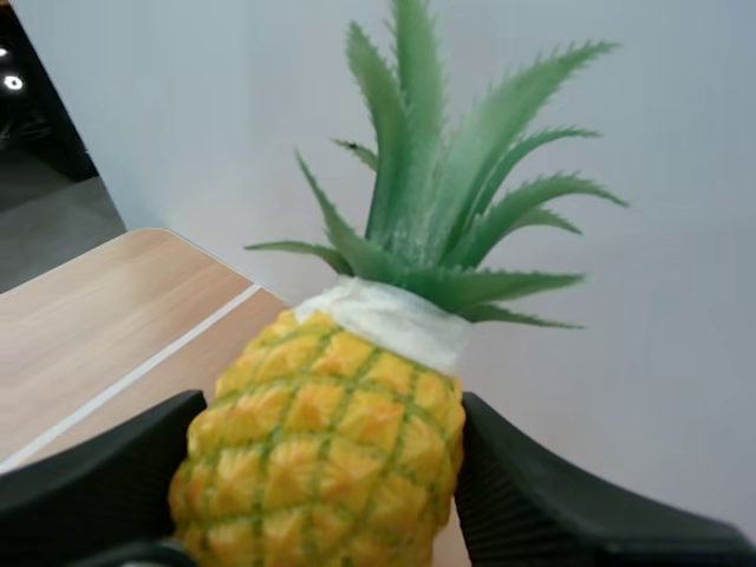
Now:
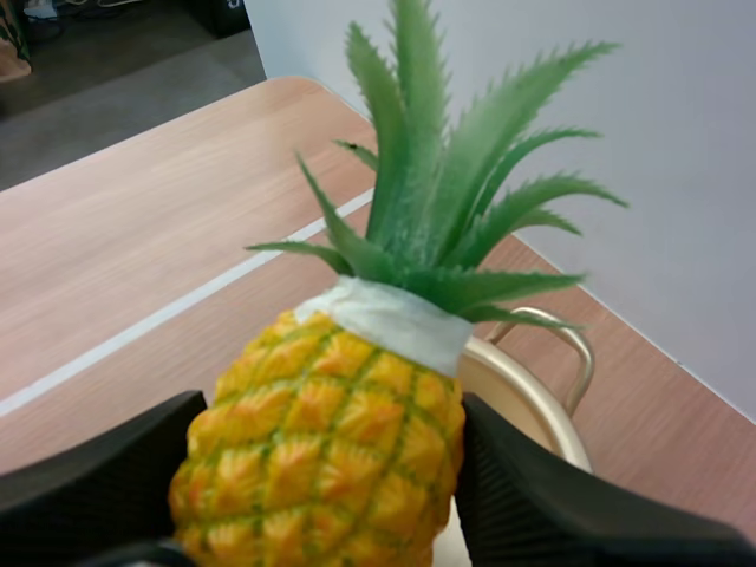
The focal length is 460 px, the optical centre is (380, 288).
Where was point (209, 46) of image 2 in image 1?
[65, 190]
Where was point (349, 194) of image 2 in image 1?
[200, 317]
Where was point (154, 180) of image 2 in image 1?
[23, 329]
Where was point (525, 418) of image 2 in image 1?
hidden
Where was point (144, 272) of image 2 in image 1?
[19, 409]
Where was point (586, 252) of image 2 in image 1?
hidden
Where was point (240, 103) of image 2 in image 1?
[101, 255]
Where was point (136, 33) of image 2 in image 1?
out of view
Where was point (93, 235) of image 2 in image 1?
out of view
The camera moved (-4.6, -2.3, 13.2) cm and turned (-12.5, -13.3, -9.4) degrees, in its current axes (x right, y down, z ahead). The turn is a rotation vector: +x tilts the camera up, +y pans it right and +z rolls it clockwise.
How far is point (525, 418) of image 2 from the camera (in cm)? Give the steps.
Match in image 1: hidden, so can't triangulate
Depth by eye ~ 22.1 cm
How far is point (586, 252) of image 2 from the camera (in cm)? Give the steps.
Match in image 1: hidden, so can't triangulate
Depth by eye ~ 32.1 cm
